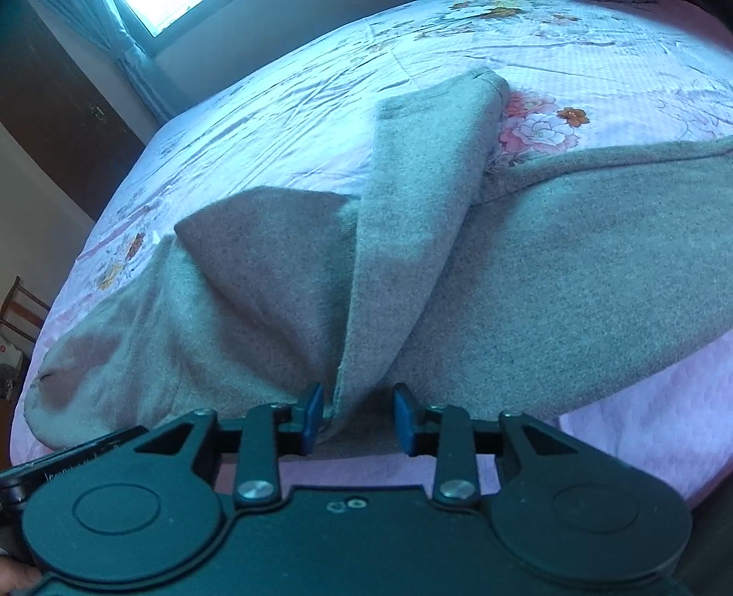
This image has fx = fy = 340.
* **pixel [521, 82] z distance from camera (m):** 0.272
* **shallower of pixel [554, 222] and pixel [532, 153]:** pixel [554, 222]
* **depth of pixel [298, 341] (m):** 0.186
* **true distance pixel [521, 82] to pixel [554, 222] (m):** 0.223
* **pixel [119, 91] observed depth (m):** 1.263
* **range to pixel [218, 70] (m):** 1.323
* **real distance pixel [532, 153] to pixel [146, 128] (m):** 2.127
